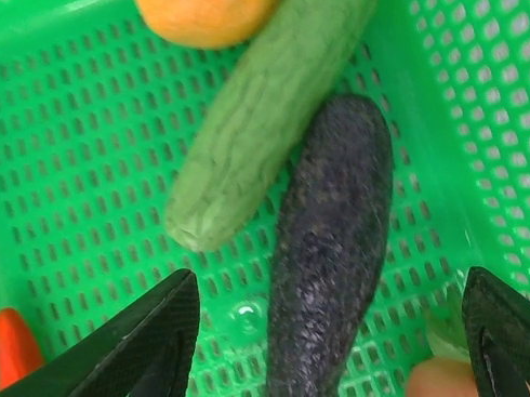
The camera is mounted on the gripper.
Q1. Is the cucumber seen at 269,115 more than 0.014 metres off-axis relative to the gripper?
A1. yes

Q2. To get to the cucumber seen at 269,115, does the eggplant seen at 334,224 need to travel up or down in the frame?
A2. up

Q3. Is 0.095 metres forward too short, in the sense that the gripper's fingertips would stop short of the cucumber seen at 269,115?
A3. no

